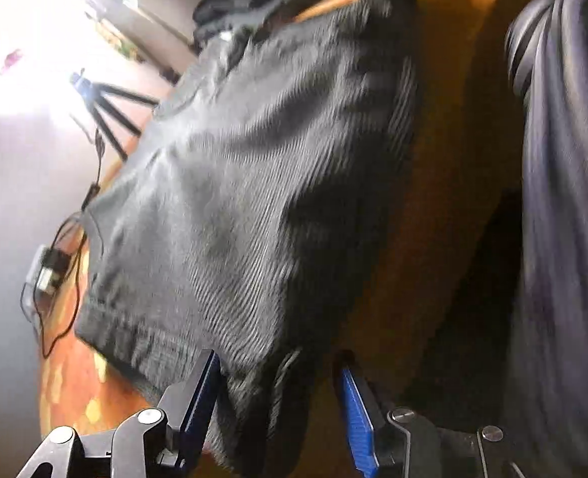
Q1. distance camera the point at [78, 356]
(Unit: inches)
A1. approx. 11 in

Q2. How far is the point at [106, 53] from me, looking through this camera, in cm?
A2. approx. 47 cm

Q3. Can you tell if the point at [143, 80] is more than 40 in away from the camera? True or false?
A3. false

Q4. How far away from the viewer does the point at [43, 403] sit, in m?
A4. approx. 0.33 m

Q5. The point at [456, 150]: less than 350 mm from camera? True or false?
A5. true

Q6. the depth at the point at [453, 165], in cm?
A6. approx. 14 cm

